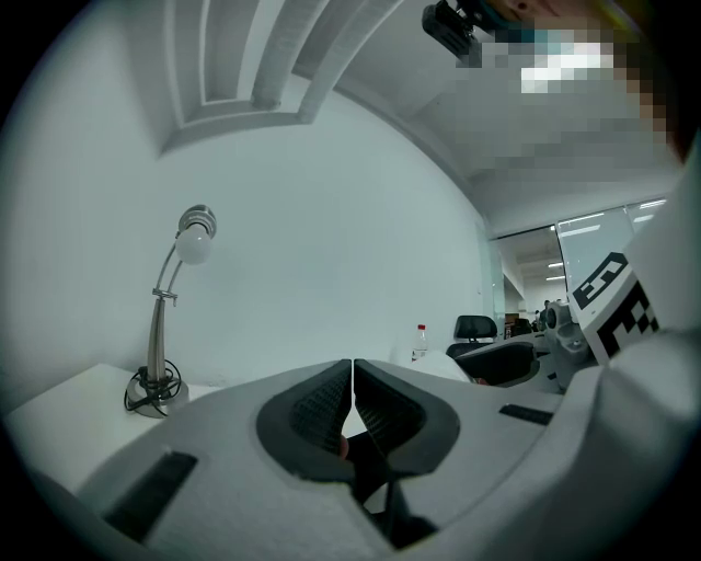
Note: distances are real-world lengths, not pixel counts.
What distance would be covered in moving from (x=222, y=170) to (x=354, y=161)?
60.2 centimetres

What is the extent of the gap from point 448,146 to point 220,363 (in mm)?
3354

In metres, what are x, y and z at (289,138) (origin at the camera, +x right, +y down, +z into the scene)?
(-0.271, -0.622, 0.572)

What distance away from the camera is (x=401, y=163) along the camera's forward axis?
0.96 meters

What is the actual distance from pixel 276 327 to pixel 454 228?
146.5cm

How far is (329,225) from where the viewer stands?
0.62 m

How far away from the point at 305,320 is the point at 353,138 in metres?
0.98

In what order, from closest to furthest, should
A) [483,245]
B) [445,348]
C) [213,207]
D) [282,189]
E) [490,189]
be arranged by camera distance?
[213,207]
[282,189]
[445,348]
[483,245]
[490,189]

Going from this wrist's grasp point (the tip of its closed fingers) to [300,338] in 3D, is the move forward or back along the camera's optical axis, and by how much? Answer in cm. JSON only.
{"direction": "forward", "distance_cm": 40.5}

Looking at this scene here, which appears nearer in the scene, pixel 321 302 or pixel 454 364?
pixel 454 364

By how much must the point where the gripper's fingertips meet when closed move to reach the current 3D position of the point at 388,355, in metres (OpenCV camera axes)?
(0.160, 0.292, 0.591)

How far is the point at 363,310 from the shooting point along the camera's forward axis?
2.157ft

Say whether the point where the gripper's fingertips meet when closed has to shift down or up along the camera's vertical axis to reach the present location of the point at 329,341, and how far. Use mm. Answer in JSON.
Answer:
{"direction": "down", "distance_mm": 168}

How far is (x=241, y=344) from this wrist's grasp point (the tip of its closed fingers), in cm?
47.6

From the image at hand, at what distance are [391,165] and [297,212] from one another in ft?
2.39

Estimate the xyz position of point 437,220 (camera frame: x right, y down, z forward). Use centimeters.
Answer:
(63.0, -43.0, 109.2)

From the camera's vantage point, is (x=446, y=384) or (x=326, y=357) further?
(x=326, y=357)

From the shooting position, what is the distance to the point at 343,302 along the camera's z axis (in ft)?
2.02

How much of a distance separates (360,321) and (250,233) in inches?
20.03

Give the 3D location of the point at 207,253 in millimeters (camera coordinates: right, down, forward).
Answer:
(-193, -35, 180)

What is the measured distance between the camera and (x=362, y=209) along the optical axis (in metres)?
0.72

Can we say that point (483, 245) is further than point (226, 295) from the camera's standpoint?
Yes

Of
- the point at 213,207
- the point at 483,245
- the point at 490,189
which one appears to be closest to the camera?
the point at 213,207

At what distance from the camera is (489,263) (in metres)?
1.70

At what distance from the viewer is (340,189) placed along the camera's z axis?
67.2 cm

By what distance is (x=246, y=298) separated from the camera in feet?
1.47

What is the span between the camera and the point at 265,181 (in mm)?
509
